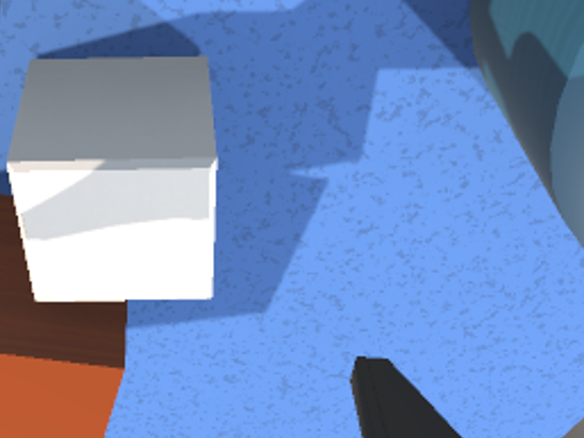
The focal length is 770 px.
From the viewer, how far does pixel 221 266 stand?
0.223 meters

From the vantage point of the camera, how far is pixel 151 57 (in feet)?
0.562

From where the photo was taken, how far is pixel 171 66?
0.169 meters

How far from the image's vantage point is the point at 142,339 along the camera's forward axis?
24.1cm

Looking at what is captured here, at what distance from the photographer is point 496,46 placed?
0.164 meters

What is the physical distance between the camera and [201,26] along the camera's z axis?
0.170m

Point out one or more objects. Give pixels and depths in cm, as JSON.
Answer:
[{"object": "cube", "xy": [117, 178], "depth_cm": 14.4}]
